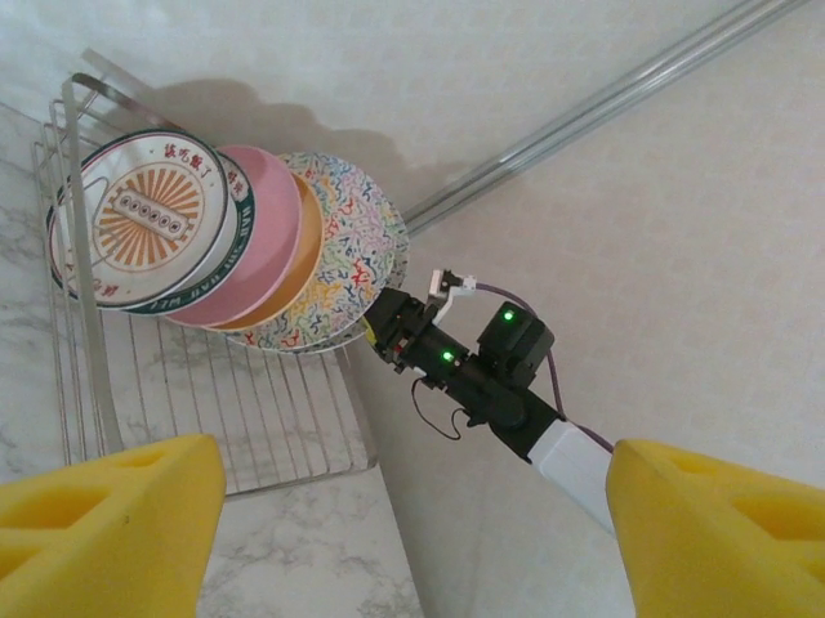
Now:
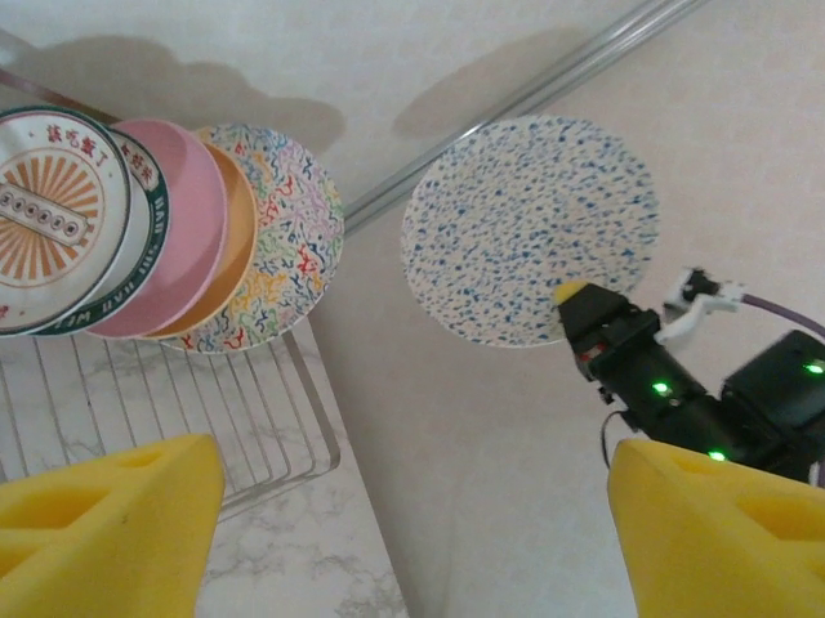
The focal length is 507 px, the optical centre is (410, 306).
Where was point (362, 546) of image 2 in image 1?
[387, 549]
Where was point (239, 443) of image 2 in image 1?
[283, 437]
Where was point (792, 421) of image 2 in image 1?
moved
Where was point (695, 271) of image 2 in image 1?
moved
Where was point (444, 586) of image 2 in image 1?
[460, 597]
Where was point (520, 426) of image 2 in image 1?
hidden
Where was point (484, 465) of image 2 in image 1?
[505, 480]
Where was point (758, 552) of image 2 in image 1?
on the gripper
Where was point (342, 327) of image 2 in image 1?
hidden
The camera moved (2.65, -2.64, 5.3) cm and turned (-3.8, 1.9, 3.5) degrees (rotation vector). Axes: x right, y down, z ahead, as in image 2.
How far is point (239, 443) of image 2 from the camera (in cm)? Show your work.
In image 1: (283, 437)
Lens distortion: small
Without the rotation = (283, 437) rotated by (3.8, -1.9, -3.5) degrees = (274, 411)
Disparity in x = 274 - 239 = 35 px
Pixels from centre = 274 - 410 = -136 px
Depth = (focal length × move right - pixels from centre × move ahead) / disparity = (507 × 2.65 - (-136) × 5.3) / 35 = (1343.55 - (-720.8)) / 35 = 2064.35 / 35 = 59.0 cm
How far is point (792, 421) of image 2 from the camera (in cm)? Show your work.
In image 1: it moved, so can't triangulate
Depth ≈ 32.0 cm
